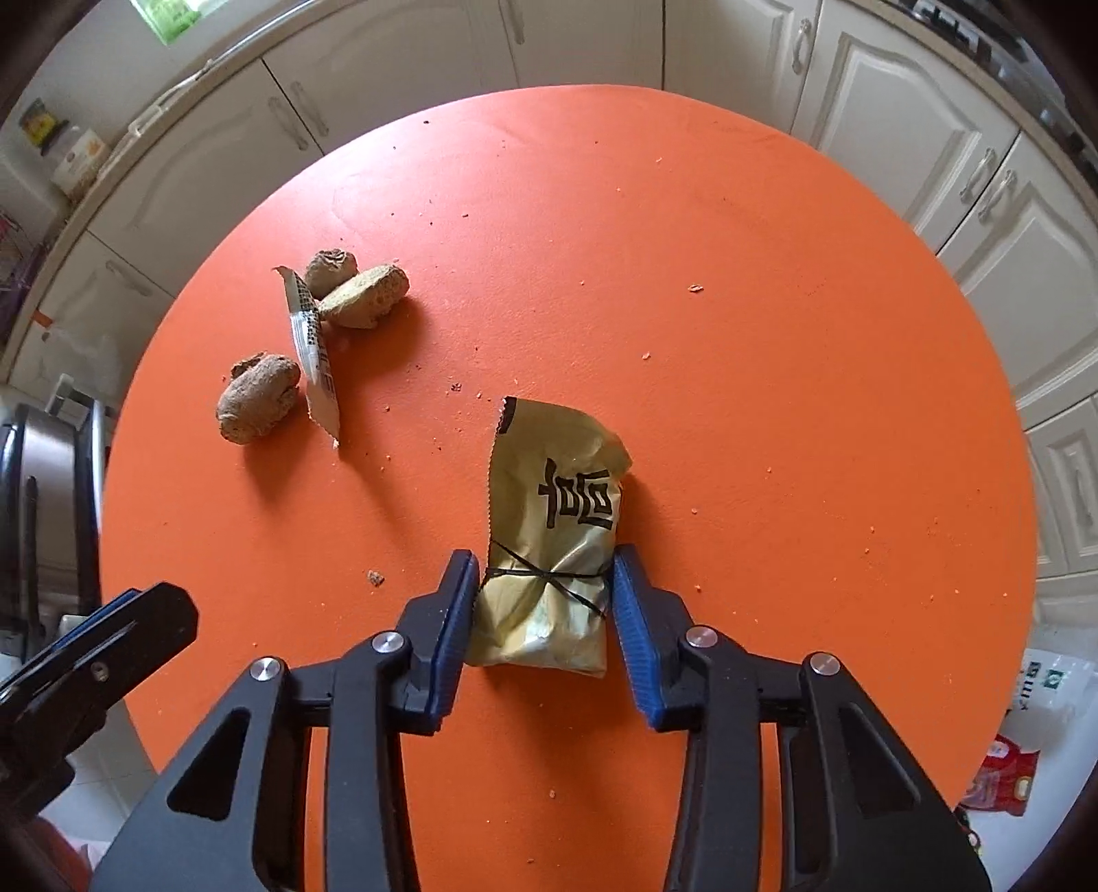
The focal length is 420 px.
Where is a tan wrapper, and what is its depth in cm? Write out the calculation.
Position in the image: (550, 543)
Edges: (489, 530), (614, 546)
Size in the image = sqrt((614 - 489)^2 + (546 - 530)^2) = 126 px
Actual size ≈ 3.2 cm
Distance from the camera = focal length * actual size / size in the image = 420 * 3.2 / 126 = 10.7 cm
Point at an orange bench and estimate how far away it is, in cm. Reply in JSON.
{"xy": [755, 344], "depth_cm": 13.2}
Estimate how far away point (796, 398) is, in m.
0.12
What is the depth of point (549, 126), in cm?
18.3
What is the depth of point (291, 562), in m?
0.14
